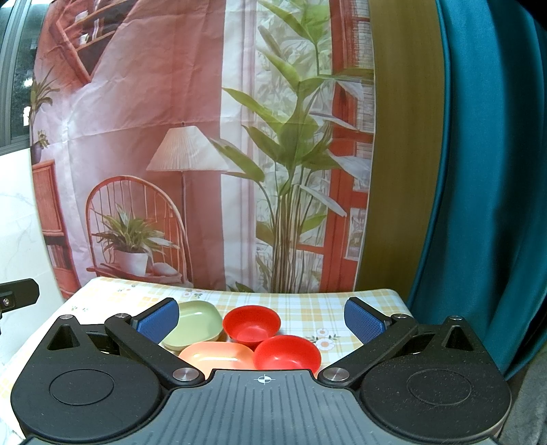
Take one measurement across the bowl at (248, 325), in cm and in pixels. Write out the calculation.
True size ≈ 10.5 cm
Edge pixels: (230, 338), (271, 309)
Apparent size = √((271 - 230)² + (338 - 309)²) = 50 px
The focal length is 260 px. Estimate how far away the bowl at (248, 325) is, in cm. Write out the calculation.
Distance from the camera = focal length · true size / apparent size = 260 · 10.5 / 50 = 54.6 cm
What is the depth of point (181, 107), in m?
0.59
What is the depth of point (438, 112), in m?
0.55
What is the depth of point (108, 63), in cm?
54.4
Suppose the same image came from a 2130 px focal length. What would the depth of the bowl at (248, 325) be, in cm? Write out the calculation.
Distance from the camera = focal length · true size / apparent size = 2130 · 10.5 / 50 = 447.3 cm
